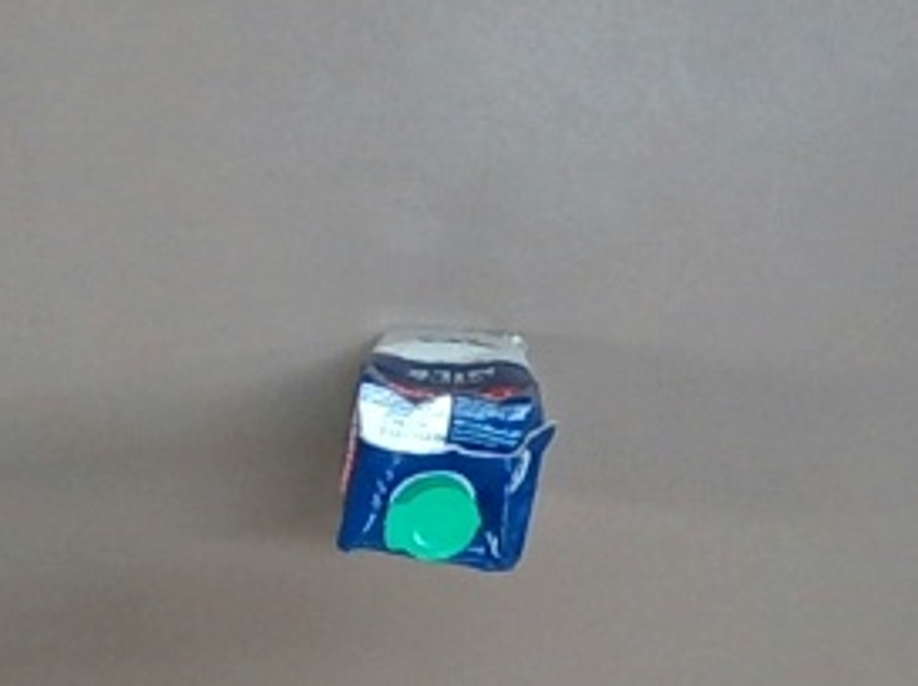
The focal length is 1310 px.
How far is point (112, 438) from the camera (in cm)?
67.6
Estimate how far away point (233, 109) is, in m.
0.654
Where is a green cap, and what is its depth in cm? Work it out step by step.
Location: (435, 519)
Opposite edges: (388, 516), (479, 516)
Size in pixels = 479 − 388 = 91 px
Actual size ≈ 3.3 cm
Depth = focal length × actual size ÷ size in pixels = 1310 × 3.3 ÷ 91 = 47.5 cm
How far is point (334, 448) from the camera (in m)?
0.672
